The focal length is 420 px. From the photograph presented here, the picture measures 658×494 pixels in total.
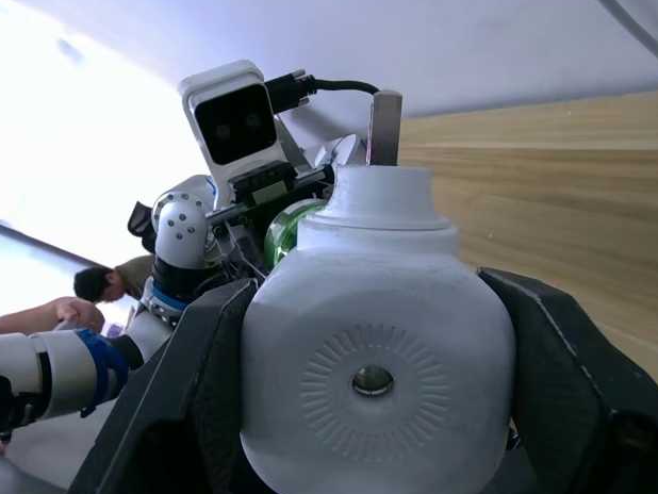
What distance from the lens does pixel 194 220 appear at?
1.016 feet

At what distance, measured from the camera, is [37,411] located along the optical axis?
280mm

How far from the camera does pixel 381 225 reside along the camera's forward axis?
0.280 ft

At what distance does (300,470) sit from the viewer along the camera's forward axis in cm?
8.5

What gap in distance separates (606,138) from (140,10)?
92.5 centimetres

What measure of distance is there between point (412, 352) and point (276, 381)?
1.06 inches

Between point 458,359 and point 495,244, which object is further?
point 495,244

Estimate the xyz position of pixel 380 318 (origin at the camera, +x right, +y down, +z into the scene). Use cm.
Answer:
(1.0, 1.4, 7.9)

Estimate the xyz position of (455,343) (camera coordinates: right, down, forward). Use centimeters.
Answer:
(2.4, 1.8, 7.8)

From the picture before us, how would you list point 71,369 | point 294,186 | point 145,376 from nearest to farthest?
point 145,376 < point 294,186 < point 71,369

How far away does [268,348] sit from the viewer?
0.262 feet

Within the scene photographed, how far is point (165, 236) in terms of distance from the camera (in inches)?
12.48

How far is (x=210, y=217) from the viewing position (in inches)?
8.62

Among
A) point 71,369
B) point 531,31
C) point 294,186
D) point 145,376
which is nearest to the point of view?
point 145,376

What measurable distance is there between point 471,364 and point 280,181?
16.0 centimetres

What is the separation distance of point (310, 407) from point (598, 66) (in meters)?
0.46

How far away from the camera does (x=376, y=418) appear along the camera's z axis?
82 millimetres

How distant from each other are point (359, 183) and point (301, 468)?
6.0 centimetres

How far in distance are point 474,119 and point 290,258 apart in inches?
21.43

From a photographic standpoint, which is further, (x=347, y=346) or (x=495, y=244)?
(x=495, y=244)

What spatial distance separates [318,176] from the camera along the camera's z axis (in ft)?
0.76

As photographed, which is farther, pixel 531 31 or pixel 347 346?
pixel 531 31

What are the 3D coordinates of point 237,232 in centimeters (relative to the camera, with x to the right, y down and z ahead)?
(-4.7, -0.7, 21.7)
